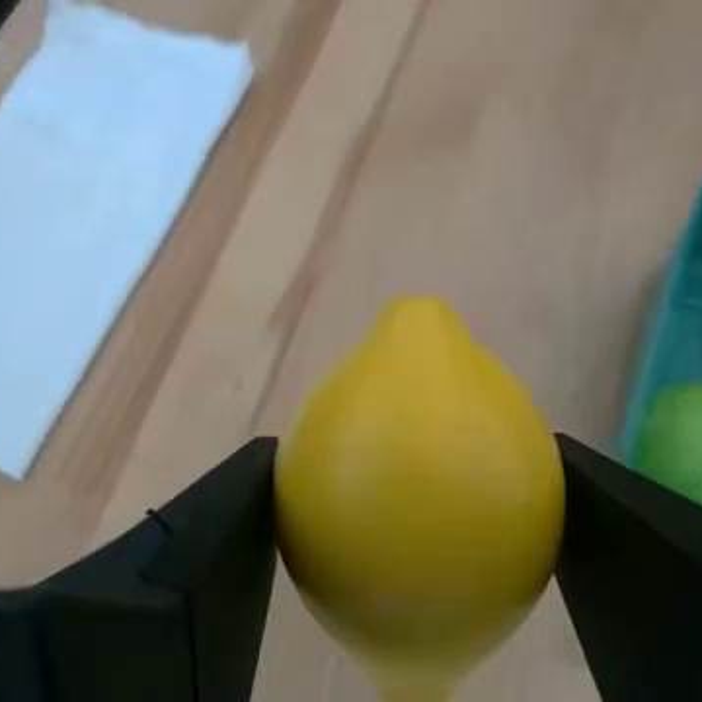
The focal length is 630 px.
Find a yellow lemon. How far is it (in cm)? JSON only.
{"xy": [420, 488], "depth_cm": 7.6}
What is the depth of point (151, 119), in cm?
32.3
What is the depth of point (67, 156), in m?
0.320
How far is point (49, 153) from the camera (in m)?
0.321
